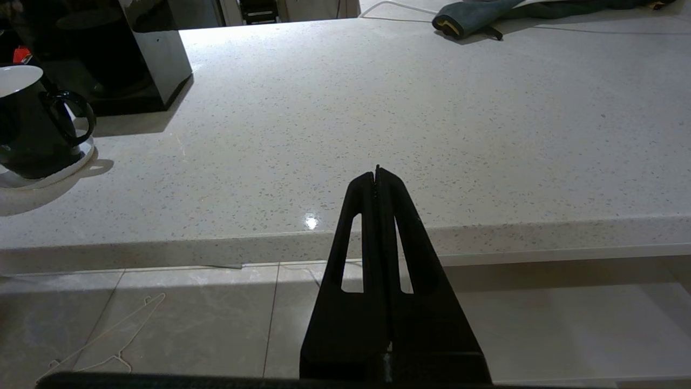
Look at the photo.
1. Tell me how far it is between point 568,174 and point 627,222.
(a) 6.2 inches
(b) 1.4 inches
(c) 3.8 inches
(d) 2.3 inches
d
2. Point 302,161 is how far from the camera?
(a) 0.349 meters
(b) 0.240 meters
a
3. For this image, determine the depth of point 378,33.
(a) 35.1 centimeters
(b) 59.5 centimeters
b
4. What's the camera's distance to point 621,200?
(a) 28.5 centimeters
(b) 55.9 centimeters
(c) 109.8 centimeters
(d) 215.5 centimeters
a
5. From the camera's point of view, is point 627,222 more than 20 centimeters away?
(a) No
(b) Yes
b
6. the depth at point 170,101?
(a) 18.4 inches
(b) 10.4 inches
a
